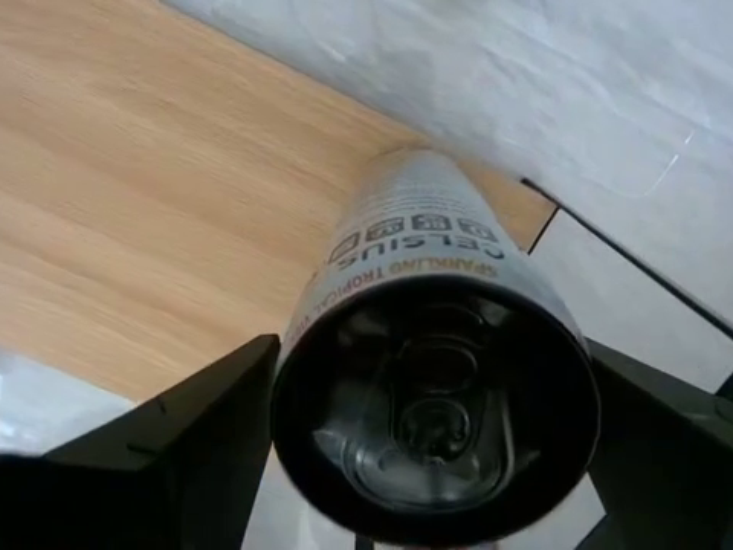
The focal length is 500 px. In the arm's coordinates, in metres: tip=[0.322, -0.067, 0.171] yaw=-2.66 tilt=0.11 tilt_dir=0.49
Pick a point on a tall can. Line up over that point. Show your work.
Tall can: at (437, 399)
Spot straight below the gripper: (431, 358)
Error right in the image ≈ 0.001 m
Error up in the image ≈ 0.007 m (measured parallel to the ground, though from here the point appears below the landing spot)
Image right, in the arm's axes = (cos(yaw), sin(yaw)) = (cos(-2.66), sin(-2.66)) = (-0.886, -0.463)
Image up, in the arm's axes = (-sin(yaw), cos(yaw)) = (0.463, -0.886)
Move = error right × image right + error up × image up = 0.001 × (-0.886, -0.463) + 0.007 × (0.463, -0.886) = (0.002, -0.007) m
Target = tip + move = (0.322, -0.067) + (0.002, -0.007) = (0.324, -0.074) m
Length of the move = √(0.002² + (-0.007)²) = 0.007 m
Lined up already (within 0.02 m)? 0.007 < 0.02, so yes
